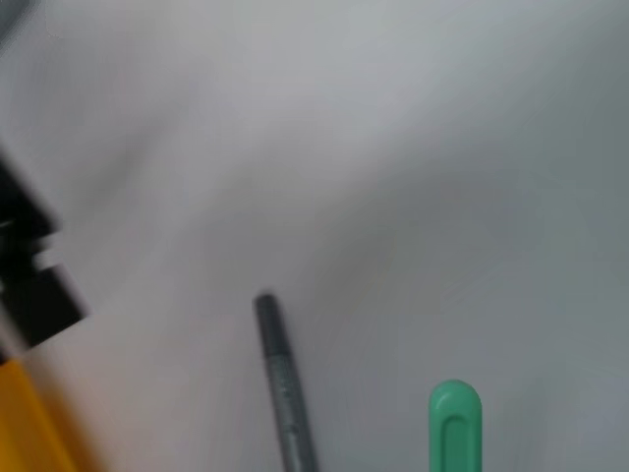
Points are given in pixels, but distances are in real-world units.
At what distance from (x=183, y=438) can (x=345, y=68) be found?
0.231 metres

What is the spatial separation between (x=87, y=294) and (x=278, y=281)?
146 mm

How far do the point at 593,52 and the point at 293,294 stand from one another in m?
0.192

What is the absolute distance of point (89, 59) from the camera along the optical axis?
0.479 metres

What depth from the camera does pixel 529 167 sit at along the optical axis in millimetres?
288

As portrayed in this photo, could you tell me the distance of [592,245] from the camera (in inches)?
10.44

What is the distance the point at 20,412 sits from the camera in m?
0.323

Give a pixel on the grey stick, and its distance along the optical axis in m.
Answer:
(282, 388), 0.297 m

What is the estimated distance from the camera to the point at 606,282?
10.14 inches

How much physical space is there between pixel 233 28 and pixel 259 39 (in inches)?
1.10

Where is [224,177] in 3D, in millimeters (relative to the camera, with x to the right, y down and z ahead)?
(-52, -39, 377)

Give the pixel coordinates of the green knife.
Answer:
(454, 426)

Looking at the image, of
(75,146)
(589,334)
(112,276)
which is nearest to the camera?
(589,334)

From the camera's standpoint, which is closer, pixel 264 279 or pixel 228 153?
pixel 264 279

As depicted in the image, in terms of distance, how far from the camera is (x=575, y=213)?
27.2cm

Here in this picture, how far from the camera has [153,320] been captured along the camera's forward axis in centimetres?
36.8

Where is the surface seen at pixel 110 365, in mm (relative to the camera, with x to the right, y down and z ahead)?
(-121, 78, 371)

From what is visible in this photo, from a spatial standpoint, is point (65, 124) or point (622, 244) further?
point (65, 124)

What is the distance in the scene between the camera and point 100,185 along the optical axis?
1.407 ft
